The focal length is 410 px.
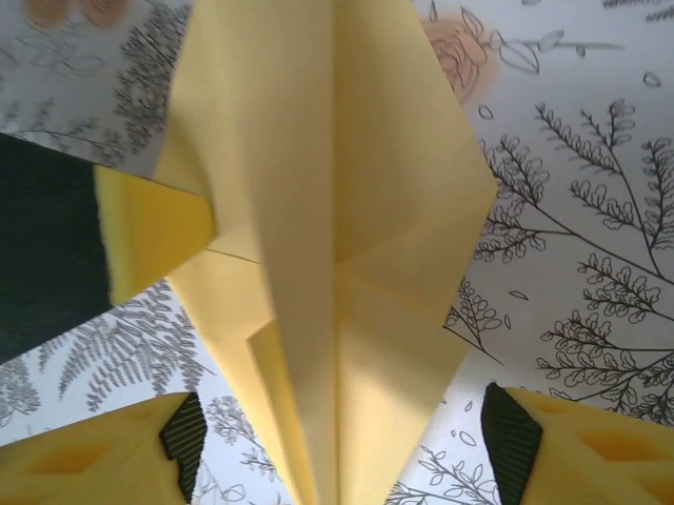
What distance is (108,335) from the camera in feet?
0.593

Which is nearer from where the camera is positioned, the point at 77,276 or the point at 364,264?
the point at 77,276

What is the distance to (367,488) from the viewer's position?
0.414ft

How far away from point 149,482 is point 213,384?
9.2 centimetres

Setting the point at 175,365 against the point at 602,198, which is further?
the point at 175,365

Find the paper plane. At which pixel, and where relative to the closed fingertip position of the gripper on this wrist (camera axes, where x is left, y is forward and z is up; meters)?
[348, 210], offset (-0.001, 0.029, 0.048)

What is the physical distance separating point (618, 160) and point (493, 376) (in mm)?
65

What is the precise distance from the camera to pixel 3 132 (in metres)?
0.205

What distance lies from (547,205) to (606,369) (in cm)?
4.5

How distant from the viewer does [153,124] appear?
0.164 m

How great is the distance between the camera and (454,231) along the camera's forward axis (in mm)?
117

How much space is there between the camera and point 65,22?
18.2 centimetres

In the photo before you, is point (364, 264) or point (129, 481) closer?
point (129, 481)

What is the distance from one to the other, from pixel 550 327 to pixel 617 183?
0.132 feet

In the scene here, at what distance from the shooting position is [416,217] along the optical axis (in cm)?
11.9

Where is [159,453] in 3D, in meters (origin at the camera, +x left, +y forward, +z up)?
(0.032, 0.072, -0.036)

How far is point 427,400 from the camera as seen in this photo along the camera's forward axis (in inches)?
4.69

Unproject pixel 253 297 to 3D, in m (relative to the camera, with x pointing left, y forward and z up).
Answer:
(0.028, 0.135, -0.015)
